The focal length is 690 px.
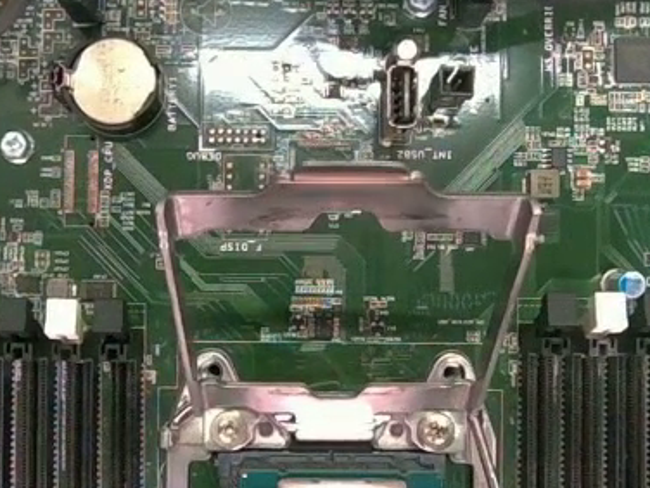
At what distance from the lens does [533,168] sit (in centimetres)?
16.4

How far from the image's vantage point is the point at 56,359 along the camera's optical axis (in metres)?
0.151

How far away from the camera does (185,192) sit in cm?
15.9

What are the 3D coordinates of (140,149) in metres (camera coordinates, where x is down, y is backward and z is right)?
(-0.022, -0.162, -0.044)

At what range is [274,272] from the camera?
0.526 feet

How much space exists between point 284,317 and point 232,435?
0.029 meters

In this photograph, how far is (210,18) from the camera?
165 mm

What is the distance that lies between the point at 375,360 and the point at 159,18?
9.6 centimetres

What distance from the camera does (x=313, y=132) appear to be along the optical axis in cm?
16.4

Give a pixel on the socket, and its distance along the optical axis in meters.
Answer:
(270, 471), 0.149 meters

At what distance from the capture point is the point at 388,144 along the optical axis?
16.4cm

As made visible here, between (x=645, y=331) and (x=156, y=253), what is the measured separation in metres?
0.111

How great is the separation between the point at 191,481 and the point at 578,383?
0.092 m

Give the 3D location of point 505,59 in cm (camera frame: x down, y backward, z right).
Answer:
(-4.3, -16.7, 4.3)

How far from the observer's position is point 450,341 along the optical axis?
0.525 feet
